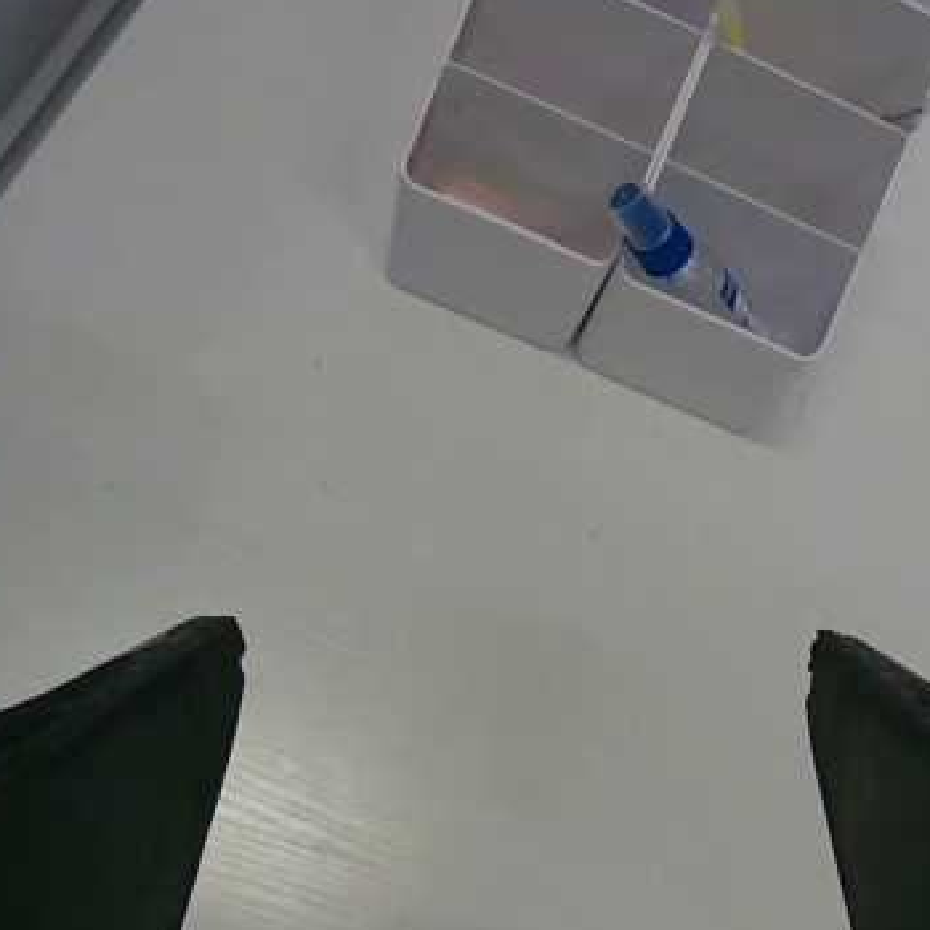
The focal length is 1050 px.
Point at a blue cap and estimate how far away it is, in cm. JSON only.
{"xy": [657, 237], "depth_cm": 40.8}
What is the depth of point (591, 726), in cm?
42.4
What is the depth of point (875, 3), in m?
0.442
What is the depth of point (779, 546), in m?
0.479
